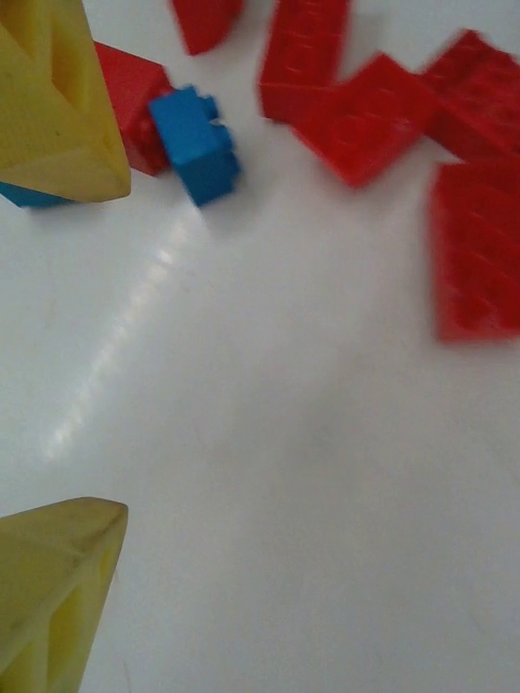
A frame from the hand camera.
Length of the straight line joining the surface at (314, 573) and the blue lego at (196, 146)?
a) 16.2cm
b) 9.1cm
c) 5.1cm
a

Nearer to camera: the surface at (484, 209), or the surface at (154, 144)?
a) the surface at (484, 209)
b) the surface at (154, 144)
a

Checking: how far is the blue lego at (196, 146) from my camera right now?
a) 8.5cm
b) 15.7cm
b

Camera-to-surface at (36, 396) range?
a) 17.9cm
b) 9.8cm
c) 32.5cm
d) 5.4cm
a

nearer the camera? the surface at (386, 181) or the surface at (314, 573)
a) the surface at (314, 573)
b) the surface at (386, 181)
a

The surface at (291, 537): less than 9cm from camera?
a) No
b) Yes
a

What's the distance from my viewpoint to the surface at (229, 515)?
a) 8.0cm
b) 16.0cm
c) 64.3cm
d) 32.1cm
b

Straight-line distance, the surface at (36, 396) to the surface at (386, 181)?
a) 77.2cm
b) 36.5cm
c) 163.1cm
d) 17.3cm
d

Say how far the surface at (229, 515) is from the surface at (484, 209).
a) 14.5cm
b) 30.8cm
a

